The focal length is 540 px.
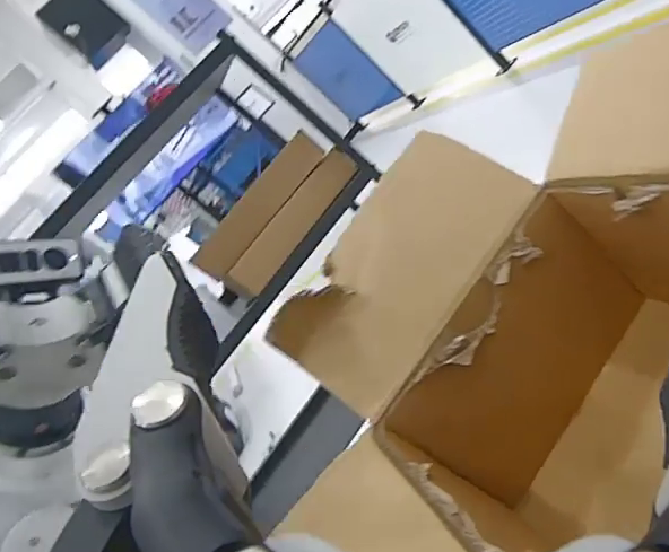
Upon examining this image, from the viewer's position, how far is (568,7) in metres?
2.531

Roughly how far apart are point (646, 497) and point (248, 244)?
0.778 meters

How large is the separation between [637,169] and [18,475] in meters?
0.444

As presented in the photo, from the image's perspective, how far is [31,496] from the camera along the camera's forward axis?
43.0 cm

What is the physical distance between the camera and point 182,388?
0.101m

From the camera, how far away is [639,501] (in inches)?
14.73

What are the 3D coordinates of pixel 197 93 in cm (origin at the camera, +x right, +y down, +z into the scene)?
(-24.3, -30.7, 101.7)

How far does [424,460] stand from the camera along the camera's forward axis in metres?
0.404

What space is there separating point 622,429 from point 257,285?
697 mm

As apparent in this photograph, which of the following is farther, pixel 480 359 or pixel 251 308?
pixel 251 308

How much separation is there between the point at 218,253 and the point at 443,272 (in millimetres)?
632

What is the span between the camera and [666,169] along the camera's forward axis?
304mm

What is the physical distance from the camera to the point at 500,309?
0.434 m

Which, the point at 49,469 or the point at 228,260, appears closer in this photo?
the point at 49,469

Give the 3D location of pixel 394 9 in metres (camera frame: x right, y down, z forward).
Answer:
(0.339, -1.671, 3.442)

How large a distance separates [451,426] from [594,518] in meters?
0.125

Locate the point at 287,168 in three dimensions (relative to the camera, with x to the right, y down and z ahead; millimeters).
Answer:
(-90, -180, 1050)

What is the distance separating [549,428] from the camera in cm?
45.9

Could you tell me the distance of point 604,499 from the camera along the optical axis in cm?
40.1

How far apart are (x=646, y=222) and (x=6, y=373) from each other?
42.7 centimetres
